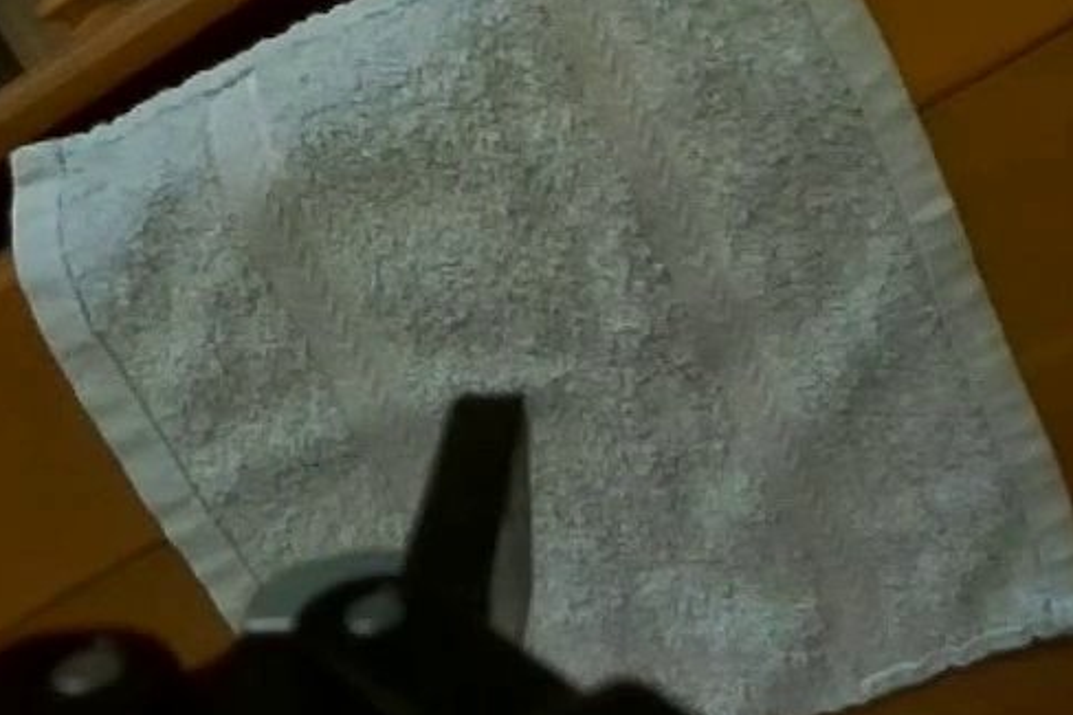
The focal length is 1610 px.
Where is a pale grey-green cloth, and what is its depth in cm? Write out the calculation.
Location: (612, 225)
Edges: (163, 532), (955, 214)
Size in the image = √((955 - 163)² + (532 - 214)²) = 853 px
Real size ≈ 23.2 cm
Depth = focal length · real size / size in the image = 1610 · 23.2 / 853 = 43.8 cm
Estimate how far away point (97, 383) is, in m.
0.430
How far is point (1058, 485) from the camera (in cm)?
44.2
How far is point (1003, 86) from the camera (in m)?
0.406
